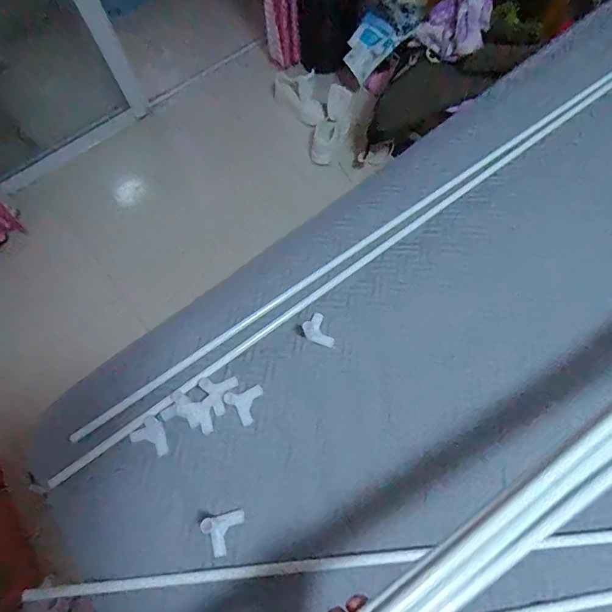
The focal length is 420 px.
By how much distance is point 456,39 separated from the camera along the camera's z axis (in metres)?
1.234

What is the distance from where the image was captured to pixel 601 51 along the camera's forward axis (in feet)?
3.329

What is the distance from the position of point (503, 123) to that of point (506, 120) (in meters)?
0.012

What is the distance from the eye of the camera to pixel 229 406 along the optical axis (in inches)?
28.31

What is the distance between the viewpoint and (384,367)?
29.89 inches

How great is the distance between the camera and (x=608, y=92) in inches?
37.65

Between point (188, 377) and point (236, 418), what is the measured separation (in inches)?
4.50

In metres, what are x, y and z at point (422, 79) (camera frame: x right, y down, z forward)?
(0.395, -0.771, 1.423)

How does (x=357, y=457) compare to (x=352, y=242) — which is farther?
(x=352, y=242)

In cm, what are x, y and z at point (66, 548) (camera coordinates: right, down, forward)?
(-37.9, 38.4, 66.2)

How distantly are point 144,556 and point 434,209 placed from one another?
0.813 m

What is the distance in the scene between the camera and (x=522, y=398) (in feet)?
2.323

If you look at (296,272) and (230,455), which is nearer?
(230,455)

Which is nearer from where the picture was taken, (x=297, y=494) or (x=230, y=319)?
(x=297, y=494)

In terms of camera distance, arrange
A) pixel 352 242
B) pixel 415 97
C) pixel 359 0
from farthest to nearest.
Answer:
pixel 359 0 > pixel 415 97 > pixel 352 242

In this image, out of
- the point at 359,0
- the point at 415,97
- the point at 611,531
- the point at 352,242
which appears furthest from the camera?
the point at 359,0

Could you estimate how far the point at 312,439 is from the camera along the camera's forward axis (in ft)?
2.340

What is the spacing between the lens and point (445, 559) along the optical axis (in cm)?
40.4

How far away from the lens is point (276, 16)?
1.710 metres

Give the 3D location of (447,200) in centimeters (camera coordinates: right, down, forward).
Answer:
(29.7, -22.2, 87.8)

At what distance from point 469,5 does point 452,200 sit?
72.7 cm

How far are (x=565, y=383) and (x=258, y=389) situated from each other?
0.521 metres

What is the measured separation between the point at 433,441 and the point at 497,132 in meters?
0.701
